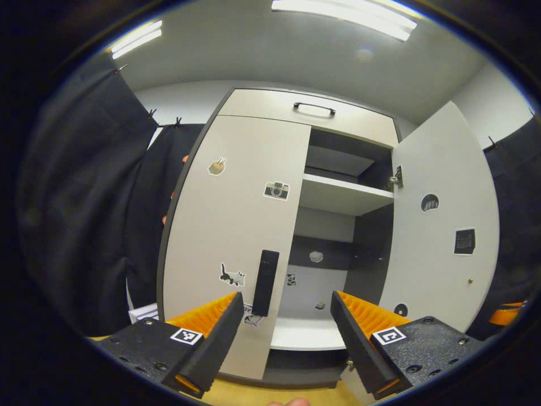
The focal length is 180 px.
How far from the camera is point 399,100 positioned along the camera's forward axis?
1.511 meters

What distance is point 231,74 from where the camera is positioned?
1.784 m

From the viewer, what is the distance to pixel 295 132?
40.2 centimetres

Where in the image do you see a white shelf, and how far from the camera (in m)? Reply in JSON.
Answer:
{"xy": [344, 194], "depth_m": 0.416}

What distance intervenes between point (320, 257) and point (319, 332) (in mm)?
308

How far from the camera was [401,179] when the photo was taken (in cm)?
34.0

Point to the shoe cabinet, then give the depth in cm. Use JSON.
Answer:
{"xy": [319, 115], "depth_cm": 41.9}

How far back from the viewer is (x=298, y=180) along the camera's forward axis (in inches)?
14.32

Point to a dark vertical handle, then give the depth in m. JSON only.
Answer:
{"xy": [266, 282], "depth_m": 0.284}

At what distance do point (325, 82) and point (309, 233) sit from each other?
2174mm

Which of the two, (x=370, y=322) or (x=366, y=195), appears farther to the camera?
(x=366, y=195)

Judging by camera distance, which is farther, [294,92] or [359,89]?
[359,89]

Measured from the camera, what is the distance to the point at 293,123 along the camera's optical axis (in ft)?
1.348

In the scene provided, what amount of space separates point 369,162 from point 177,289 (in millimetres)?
662

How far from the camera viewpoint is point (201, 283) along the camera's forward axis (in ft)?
1.037

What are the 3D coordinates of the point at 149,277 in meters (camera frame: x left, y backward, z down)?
(0.703, -0.772, 0.468)

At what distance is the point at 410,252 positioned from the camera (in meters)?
0.266

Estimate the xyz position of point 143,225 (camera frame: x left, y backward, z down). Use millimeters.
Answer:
(715, -818, 137)

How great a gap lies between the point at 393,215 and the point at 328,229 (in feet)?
0.883

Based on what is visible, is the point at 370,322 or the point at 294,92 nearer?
the point at 370,322
